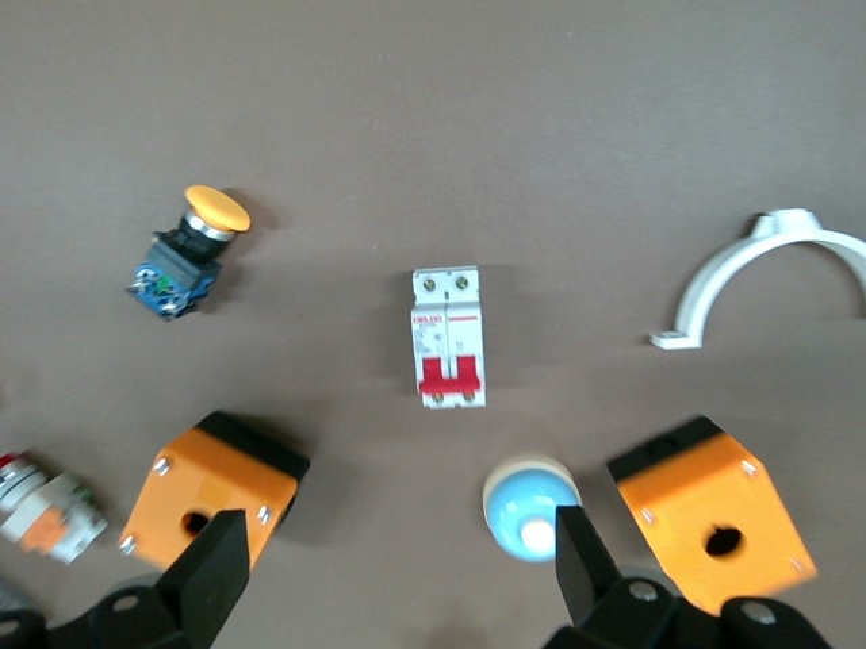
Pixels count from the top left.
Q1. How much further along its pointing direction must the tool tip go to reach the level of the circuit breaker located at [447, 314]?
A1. 110 mm

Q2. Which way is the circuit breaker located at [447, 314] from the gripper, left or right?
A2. right

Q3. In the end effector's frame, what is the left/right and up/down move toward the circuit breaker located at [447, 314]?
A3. right by 17 mm and up by 54 mm

